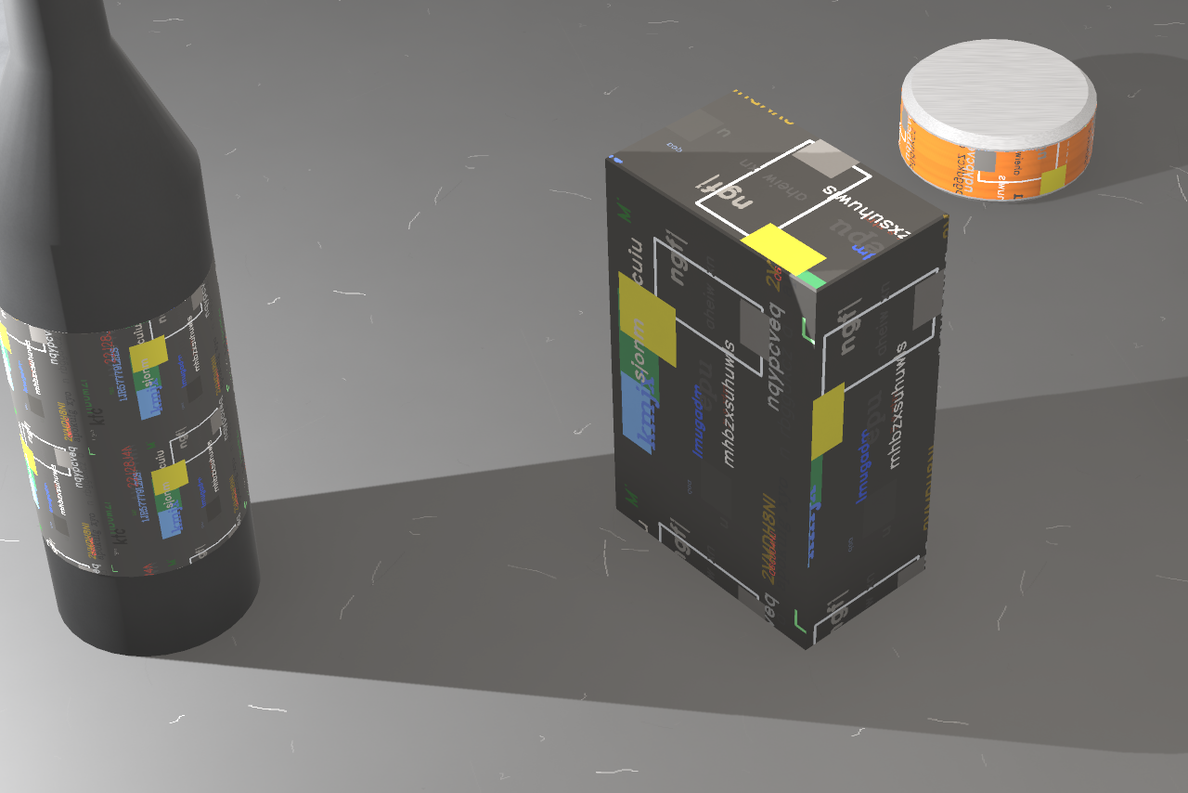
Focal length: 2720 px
The box at (774, 361) is how far from the camera in meters? Digits only. Answer: 0.910
Quick one: depth of the can at (997, 121) in meters? Digits only. Answer: 1.171
How far apart, point to point, are the box at (774, 361) and the can at (997, 121) in meters? Digits only. Answer: 0.303
Give me the depth of the point at (755, 332). In meters, please. Digits only. Answer: 0.912
Range to the point at (710, 248) in meters? Digits only. Answer: 0.909
Estimate the distance that separates the point at (672, 517) and the point at (710, 248). In meters, please. Digits only. Answer: 0.138
